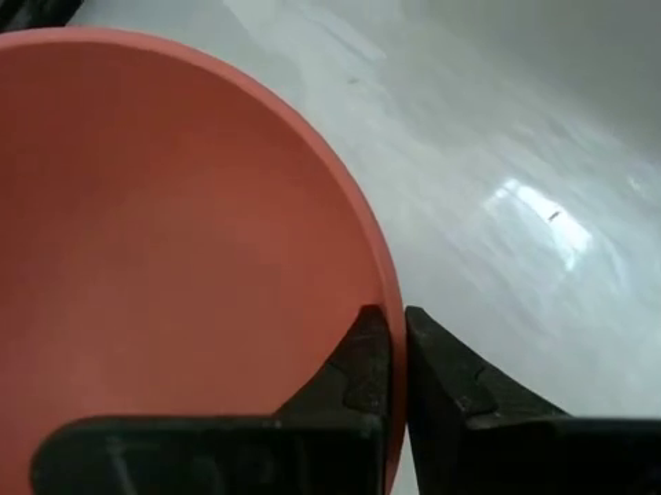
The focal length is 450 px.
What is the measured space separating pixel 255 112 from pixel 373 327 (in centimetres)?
5.9

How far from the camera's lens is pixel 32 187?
13.2 cm

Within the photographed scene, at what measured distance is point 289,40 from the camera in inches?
12.79

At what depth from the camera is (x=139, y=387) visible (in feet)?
0.466

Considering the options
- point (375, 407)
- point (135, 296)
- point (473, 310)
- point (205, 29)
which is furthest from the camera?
point (205, 29)

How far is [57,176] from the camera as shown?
13.2 centimetres

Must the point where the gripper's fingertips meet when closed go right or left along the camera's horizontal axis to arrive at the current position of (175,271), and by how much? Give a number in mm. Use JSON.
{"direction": "left", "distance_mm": 63}

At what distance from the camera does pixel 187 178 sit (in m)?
0.133

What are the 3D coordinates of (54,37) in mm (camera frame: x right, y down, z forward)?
(-63, -48, 103)

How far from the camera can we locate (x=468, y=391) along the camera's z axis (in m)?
0.064

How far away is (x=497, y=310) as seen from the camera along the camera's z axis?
23.8cm

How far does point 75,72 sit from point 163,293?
0.066 m

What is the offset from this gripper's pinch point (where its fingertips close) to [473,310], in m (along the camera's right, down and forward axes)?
(0.064, 0.016, 0.135)

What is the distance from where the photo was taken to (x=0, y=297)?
0.138 metres

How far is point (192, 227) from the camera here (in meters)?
0.138

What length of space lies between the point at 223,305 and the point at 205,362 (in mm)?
19

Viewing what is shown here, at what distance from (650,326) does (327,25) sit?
0.894 ft

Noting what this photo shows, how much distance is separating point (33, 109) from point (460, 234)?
0.673 ft

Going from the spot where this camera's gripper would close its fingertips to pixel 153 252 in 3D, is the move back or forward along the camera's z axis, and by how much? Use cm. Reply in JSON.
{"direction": "forward", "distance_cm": 3.3}

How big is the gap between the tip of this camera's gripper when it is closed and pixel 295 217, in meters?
0.041

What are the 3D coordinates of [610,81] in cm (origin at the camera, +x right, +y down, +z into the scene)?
(15.2, -9.0, 23.4)

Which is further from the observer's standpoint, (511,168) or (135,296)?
(511,168)

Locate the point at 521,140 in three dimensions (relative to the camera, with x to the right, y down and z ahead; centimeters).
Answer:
(10.8, -6.0, 24.8)

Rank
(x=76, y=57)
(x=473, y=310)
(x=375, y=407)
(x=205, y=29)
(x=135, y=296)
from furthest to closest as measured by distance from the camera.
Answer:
(x=205, y=29) > (x=473, y=310) > (x=135, y=296) > (x=76, y=57) > (x=375, y=407)

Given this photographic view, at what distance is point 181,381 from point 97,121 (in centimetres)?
8.0

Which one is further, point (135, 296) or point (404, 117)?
point (404, 117)

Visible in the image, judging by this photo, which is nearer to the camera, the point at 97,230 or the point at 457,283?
the point at 97,230
